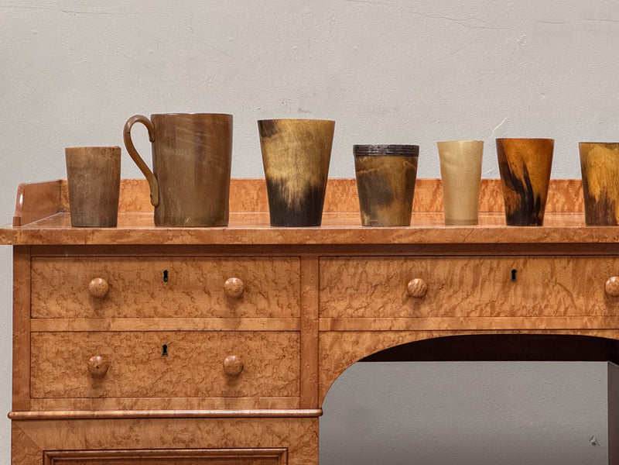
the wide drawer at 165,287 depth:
5.0 feet
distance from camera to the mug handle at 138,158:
5.1 feet
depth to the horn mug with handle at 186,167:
5.0 feet
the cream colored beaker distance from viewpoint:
5.2 feet
